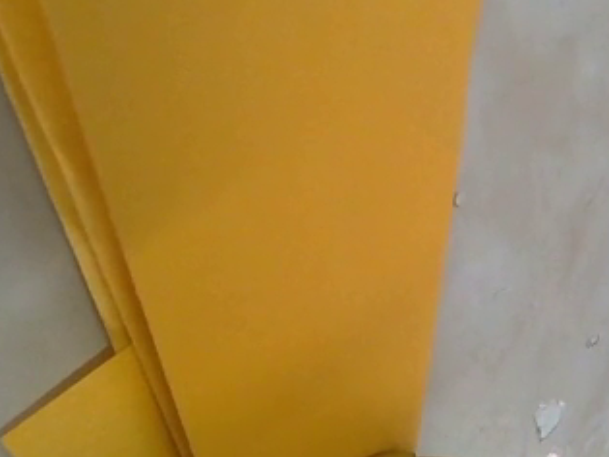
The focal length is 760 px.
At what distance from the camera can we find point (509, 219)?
10.4 cm

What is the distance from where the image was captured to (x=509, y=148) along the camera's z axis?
0.101 metres

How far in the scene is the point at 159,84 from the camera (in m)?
0.063

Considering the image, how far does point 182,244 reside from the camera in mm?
68

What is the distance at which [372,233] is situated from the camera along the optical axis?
0.270 feet

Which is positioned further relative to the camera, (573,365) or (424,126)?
(573,365)

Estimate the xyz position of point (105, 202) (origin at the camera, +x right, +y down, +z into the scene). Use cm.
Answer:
(-1.6, -0.2, 6.4)

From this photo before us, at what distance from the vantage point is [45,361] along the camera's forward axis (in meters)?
0.066

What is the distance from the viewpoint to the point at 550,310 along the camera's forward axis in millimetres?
114

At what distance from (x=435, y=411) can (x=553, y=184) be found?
0.123 feet

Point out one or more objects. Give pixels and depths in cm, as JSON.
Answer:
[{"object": "paper", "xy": [248, 99], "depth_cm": 6.9}]

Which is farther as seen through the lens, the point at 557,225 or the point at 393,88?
the point at 557,225

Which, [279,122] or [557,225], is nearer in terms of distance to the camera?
[279,122]

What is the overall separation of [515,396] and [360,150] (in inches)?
2.11

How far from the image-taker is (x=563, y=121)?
4.26 inches

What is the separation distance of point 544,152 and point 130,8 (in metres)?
0.066

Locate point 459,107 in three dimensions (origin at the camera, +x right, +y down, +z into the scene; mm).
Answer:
(18, -14, 88)
